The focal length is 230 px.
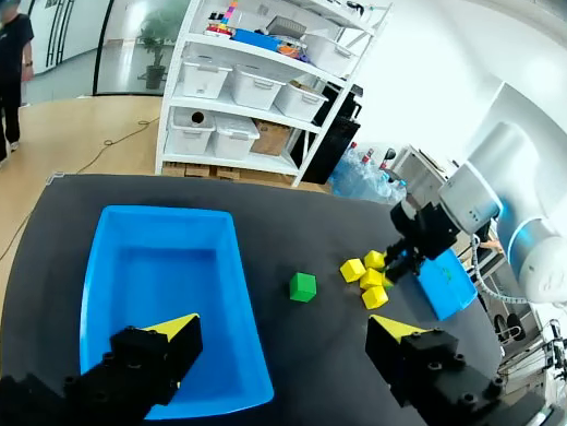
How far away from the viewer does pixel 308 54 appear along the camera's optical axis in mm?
1291

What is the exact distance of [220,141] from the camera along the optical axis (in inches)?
57.30

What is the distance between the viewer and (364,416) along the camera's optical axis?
208 mm

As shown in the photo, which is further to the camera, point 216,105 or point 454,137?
point 454,137

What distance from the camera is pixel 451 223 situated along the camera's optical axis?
292 mm

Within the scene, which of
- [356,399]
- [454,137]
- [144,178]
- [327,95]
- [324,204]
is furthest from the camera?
[454,137]

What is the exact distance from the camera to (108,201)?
29.6cm

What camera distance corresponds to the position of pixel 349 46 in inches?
53.03

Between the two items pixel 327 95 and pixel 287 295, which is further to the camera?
pixel 327 95

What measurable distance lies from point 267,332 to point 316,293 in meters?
0.110

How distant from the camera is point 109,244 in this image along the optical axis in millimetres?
222

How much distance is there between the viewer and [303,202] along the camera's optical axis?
0.507 meters

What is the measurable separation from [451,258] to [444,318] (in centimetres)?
20.9

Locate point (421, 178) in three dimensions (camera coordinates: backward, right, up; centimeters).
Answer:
(-266.1, 183.8, 49.8)

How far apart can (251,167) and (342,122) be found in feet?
2.676

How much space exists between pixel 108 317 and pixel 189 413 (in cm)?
14.8

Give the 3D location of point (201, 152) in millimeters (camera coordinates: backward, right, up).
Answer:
(-1476, -562, 425)

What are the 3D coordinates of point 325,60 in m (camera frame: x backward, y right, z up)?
(-1.238, 0.268, 0.995)

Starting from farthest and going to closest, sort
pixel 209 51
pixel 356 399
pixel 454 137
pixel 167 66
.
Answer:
1. pixel 454 137
2. pixel 167 66
3. pixel 209 51
4. pixel 356 399

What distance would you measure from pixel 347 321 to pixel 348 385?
105 mm

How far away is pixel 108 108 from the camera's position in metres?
1.740

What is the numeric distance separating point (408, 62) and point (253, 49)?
1654 millimetres
